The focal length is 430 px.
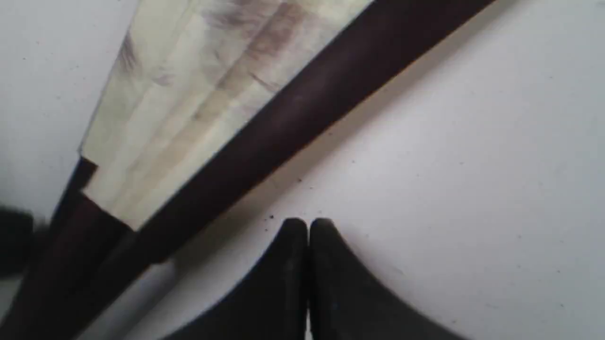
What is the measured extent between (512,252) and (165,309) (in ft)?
0.364

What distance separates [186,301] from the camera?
0.144 m

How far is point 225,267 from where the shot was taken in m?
0.141

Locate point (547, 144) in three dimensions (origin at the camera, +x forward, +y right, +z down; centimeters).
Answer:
(11.8, 6.6, -0.1)

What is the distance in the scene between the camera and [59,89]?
17.2 centimetres

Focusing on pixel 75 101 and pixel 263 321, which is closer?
pixel 263 321

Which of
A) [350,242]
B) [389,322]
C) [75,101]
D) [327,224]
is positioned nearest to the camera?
[389,322]

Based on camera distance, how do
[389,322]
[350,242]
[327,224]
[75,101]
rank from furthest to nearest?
[75,101] → [350,242] → [327,224] → [389,322]

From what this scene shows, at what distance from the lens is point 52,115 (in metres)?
0.172

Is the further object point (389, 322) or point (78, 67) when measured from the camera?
point (78, 67)

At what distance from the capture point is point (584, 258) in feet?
0.368

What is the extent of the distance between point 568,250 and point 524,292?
16 mm

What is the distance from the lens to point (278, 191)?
0.458ft

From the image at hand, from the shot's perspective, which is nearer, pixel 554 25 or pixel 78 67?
pixel 554 25

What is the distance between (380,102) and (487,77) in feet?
0.102

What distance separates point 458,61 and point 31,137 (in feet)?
0.540

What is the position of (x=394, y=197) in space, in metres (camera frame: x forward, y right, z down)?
(0.128, 0.027, 0.015)

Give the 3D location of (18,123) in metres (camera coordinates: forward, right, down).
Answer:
(0.176, -0.118, -0.010)

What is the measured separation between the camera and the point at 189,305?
0.143 metres

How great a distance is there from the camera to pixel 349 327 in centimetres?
6.3

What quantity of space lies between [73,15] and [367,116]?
130 millimetres

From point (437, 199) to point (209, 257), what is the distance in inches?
3.01

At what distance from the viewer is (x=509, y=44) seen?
0.407 feet
